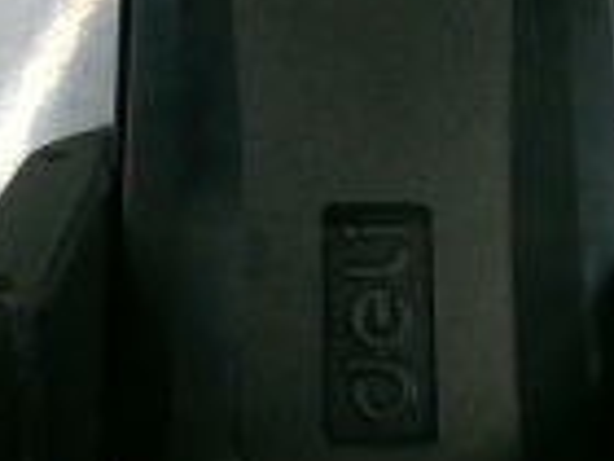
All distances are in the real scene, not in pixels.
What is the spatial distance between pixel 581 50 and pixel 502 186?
0.047 feet

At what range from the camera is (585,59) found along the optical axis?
0.268 ft

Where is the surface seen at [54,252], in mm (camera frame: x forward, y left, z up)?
(70, 19, -2)

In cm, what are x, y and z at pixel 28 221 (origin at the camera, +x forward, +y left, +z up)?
(7.5, 2.2, 0.1)

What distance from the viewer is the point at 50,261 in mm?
69

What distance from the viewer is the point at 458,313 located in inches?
3.06

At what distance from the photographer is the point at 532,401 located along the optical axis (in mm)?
77

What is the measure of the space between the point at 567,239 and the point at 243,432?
3.0cm

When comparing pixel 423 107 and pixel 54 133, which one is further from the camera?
pixel 54 133

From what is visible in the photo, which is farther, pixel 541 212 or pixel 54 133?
pixel 54 133

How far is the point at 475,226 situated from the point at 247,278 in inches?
0.75

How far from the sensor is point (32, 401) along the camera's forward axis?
65 millimetres

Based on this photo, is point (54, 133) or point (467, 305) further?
point (54, 133)

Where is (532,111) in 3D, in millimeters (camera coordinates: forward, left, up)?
(81, -19, 10)

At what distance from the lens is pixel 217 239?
0.257 feet

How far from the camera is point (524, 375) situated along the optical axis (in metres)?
0.08

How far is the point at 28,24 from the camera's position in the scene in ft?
0.40

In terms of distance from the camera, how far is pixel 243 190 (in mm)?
79

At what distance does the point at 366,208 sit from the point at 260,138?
0.01 m

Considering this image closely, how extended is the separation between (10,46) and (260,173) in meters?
0.06
